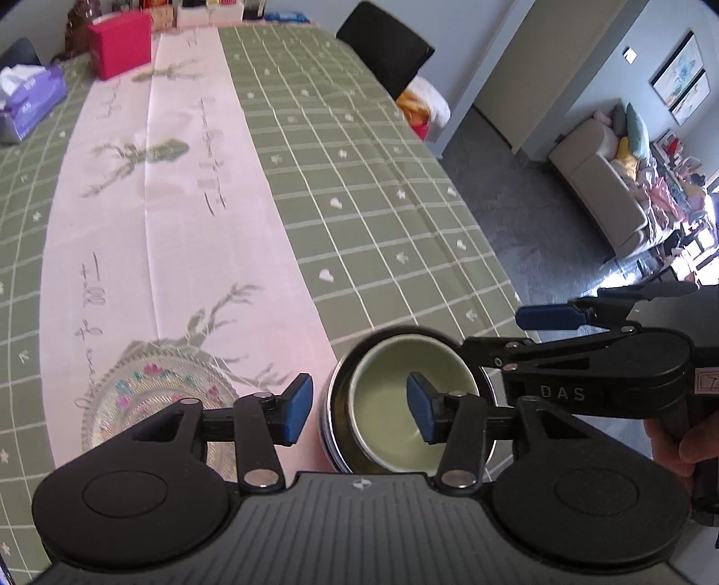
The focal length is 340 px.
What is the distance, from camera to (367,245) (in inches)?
15.43

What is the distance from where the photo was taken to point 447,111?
1028mm

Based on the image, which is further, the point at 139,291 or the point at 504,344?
the point at 139,291

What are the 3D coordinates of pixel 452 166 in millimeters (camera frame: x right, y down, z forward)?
(549, -805, 1856)

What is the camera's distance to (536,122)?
200.3cm

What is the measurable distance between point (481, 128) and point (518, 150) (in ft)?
1.129

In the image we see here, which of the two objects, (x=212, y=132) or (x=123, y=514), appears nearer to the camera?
(x=123, y=514)

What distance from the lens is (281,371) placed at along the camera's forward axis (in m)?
0.294

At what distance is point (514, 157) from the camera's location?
224.4 cm

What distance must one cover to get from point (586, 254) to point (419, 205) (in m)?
2.115

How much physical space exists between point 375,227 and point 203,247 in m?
0.206

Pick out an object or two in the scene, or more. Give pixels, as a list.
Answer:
- nested bowls (404,405)

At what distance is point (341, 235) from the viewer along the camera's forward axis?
38.8 centimetres

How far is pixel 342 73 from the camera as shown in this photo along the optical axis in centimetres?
60.1

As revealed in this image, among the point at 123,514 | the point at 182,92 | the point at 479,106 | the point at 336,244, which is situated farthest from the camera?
the point at 479,106

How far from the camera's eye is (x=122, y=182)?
328 millimetres

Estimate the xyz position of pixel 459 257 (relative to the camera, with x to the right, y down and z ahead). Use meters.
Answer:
(0.130, -0.058, 0.430)

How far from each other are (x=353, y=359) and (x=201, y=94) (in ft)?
1.734
